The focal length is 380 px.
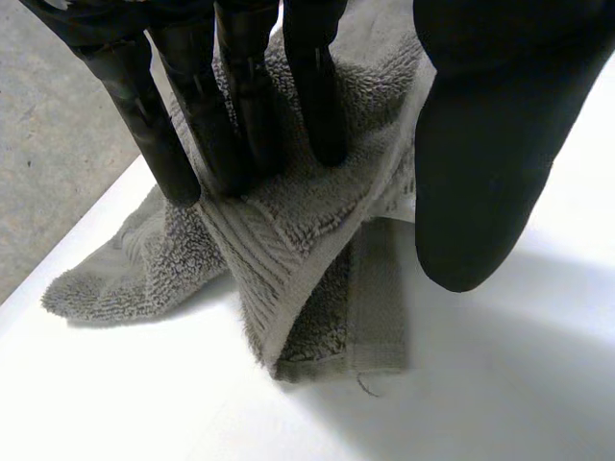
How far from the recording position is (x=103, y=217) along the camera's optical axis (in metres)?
0.539

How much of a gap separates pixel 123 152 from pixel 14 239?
0.199 m

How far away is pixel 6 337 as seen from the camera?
45.1cm

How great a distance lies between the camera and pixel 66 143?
558mm

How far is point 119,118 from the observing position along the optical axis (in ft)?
1.951

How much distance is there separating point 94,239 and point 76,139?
0.557 feet

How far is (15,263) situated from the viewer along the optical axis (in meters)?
0.544

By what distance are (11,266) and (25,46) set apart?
1.012 ft

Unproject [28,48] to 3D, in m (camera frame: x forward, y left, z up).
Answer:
(0.514, 0.384, 0.255)

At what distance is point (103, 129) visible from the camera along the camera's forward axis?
1.912 ft

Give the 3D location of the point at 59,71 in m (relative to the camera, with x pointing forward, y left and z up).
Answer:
(0.538, 0.359, 0.234)

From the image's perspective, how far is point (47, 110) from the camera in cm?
53.7

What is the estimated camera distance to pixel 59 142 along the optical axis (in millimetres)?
552

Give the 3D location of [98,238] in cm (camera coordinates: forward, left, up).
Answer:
(51.2, 28.7, -0.7)

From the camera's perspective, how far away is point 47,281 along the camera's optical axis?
502mm
